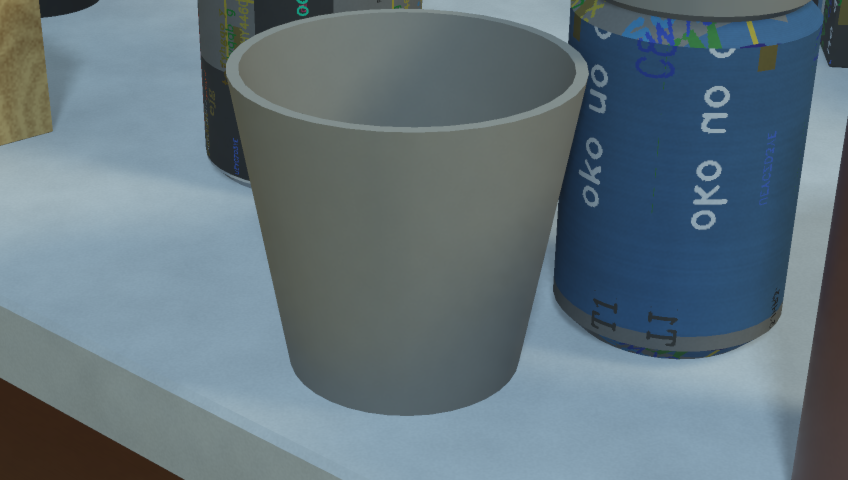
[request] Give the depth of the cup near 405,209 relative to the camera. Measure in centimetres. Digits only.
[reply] 32.5
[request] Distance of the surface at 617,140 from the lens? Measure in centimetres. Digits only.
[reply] 36.1
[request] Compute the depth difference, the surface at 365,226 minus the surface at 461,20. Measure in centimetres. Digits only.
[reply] -5.8
